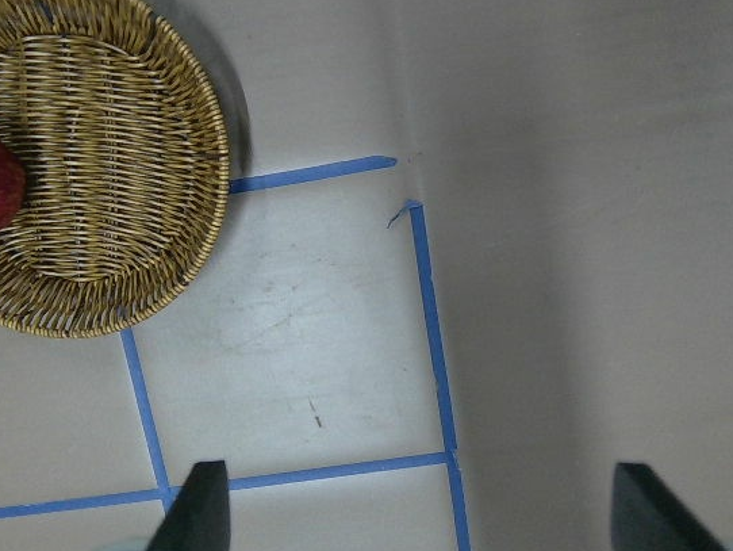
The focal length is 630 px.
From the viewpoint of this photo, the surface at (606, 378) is 47.9cm away.
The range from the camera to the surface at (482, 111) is 44.3cm.
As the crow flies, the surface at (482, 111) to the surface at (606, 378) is 22.2cm.
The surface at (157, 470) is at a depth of 50.5cm.
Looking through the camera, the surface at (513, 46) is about 43.4cm away.
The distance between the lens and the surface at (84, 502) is 51.3cm.
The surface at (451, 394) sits 48.5cm from the camera.
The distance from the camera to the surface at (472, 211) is 45.7cm.
